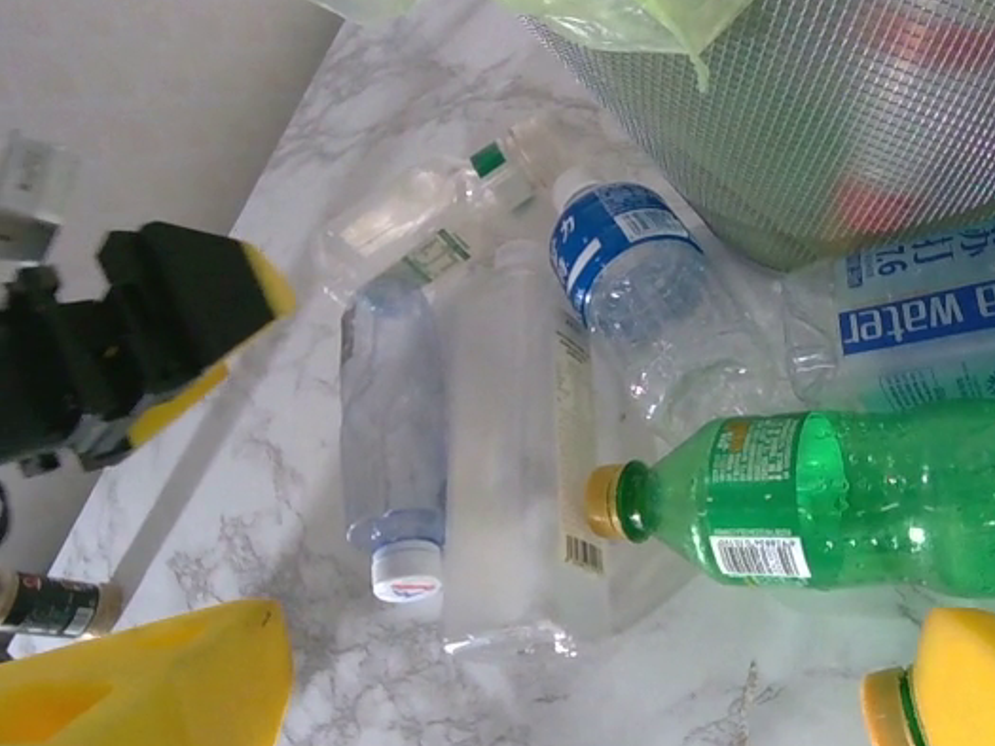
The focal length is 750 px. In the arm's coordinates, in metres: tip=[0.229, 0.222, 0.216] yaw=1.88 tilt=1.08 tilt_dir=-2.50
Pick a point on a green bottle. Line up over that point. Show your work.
Green bottle: pixel (916, 497)
Spot straight below the gripper: (900, 741)
Error right in the picture ≈ 0.019 m
Error up in the picture ≈ 0.064 m
Picture right, in the arm's axes = (cos(yaw), sin(yaw)) = (cos(1.88), sin(1.88)) = (-0.304, 0.953)
Picture up, in the arm's axes = (-sin(yaw), cos(yaw)) = (-0.953, -0.304)
Move = error right × picture right + error up × picture up = 0.019 × (-0.304, 0.953) + 0.064 × (-0.953, -0.304) = (-0.067, -0.001) m
Goal = tip + move = (0.229, 0.222) + (-0.067, -0.001) = (0.162, 0.221) m
Distance to move = √((-0.067)² + (-0.001)²) = 0.067 m
Lined up already (within 0.02 m)? 0.067 ≥ 0.02, so no
